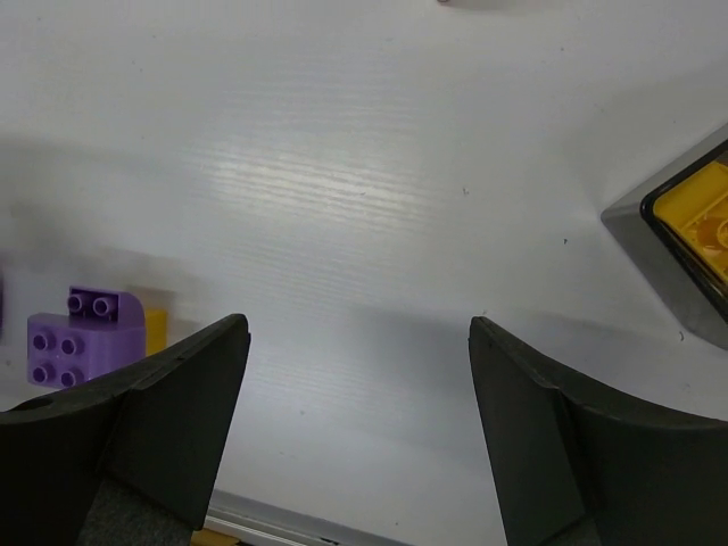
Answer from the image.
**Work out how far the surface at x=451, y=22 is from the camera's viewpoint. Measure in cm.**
21.9

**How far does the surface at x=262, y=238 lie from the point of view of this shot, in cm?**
24.7

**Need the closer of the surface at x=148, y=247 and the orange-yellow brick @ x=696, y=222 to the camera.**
orange-yellow brick @ x=696, y=222

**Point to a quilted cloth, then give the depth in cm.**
Not in view

